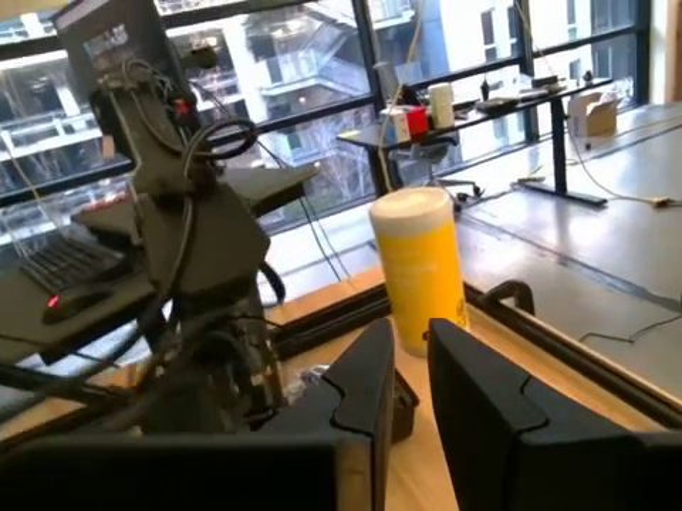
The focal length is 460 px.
the point at (29, 104)–the tall yellow canister @ (422, 270) distance	11.7 ft
the point at (260, 186)–the point at (7, 107) distance	9.5 ft
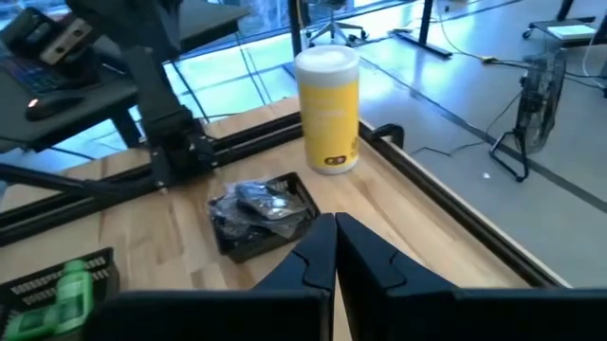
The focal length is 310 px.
the white lid @ (327, 62)–the point at (81, 166) distance	2.0 ft
the point at (383, 134)–the point at (372, 25) distance	11.0 ft
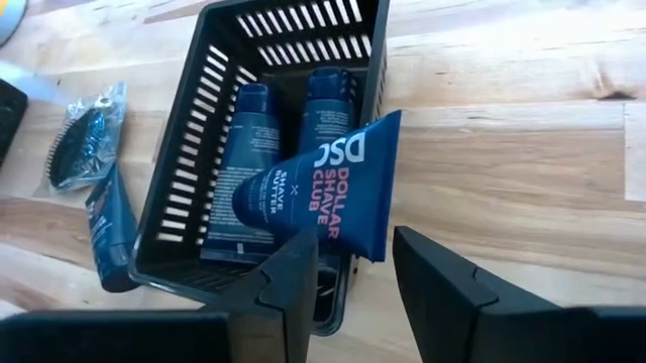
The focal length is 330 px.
the point at (496, 28)–the black basket @ (192, 202) distance	0.6 ft
the point at (309, 67)–the point at (462, 204) distance	0.4 ft
